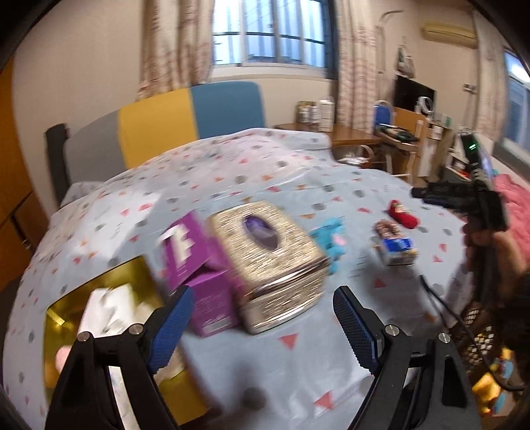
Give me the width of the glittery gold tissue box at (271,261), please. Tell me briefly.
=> The glittery gold tissue box at (271,261): about 4.2 inches.
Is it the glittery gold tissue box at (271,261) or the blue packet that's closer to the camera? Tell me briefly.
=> It looks like the glittery gold tissue box is nearer.
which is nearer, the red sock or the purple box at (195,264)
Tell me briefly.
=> It's the purple box.
